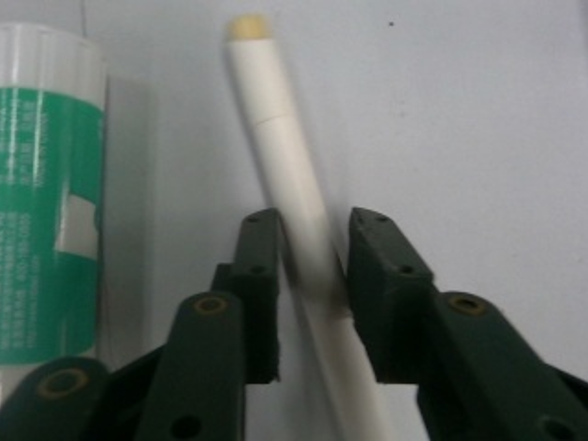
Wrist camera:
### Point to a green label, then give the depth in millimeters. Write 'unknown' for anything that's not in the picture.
(37, 212), 80 mm

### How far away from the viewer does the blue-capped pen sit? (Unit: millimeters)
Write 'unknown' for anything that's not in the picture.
unknown

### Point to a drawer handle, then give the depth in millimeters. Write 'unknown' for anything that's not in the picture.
unknown

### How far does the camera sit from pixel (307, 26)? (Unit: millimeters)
around 114 mm

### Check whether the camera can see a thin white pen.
yes

